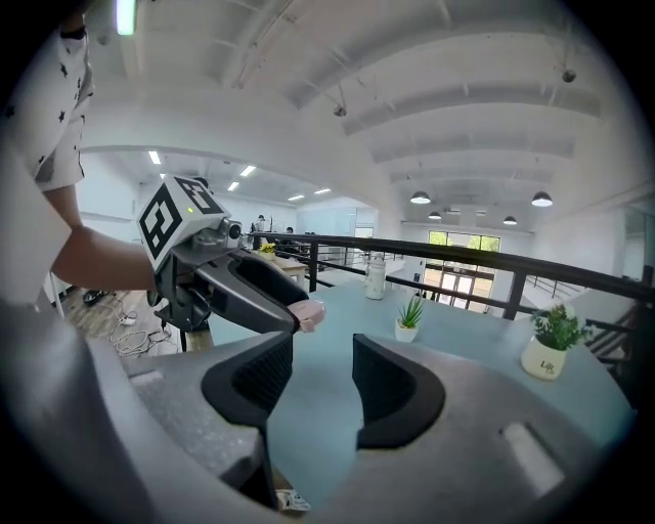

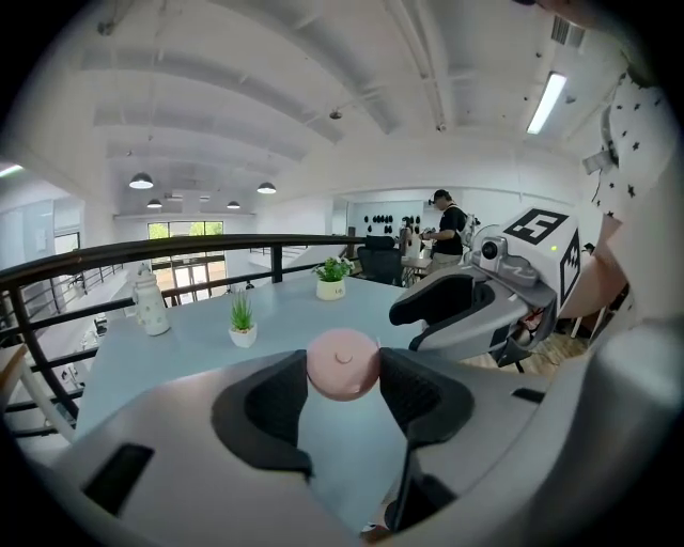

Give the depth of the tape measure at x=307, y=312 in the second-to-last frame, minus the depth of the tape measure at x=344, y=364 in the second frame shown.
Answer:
5.3 centimeters
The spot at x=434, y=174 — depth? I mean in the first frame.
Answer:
380.4 centimeters
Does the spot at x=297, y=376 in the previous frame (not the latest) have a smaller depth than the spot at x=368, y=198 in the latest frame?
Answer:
Yes
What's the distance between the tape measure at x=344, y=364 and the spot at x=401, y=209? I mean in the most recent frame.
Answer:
560.7 centimeters
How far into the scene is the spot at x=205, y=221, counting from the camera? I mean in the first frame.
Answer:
12.4 centimeters
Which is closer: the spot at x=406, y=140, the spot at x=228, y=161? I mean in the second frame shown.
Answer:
The spot at x=406, y=140
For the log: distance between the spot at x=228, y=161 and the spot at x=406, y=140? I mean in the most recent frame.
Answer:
484.2 centimeters
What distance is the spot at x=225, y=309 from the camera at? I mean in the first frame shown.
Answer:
12.1 centimeters
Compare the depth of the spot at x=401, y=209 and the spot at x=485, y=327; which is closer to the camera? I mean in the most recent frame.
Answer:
The spot at x=485, y=327
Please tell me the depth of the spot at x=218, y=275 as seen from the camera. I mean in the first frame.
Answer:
12.1 centimeters
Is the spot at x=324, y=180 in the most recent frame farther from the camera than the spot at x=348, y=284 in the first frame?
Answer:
Yes
